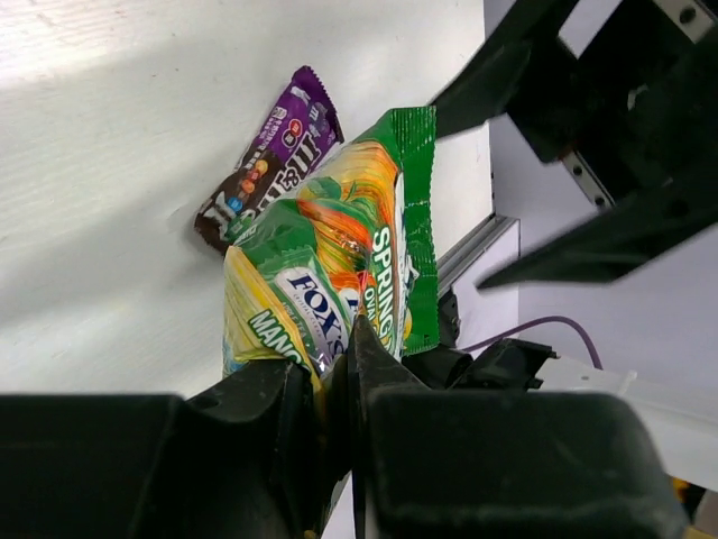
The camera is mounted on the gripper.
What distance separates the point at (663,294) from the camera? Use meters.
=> 0.571 meters.
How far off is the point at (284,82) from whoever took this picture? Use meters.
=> 0.297 meters.
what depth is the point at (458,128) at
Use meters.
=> 0.235 meters.
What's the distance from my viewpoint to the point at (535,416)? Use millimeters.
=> 33 millimeters.
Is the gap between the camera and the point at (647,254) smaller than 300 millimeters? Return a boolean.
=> True
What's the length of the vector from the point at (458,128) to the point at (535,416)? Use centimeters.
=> 22.5 centimeters.
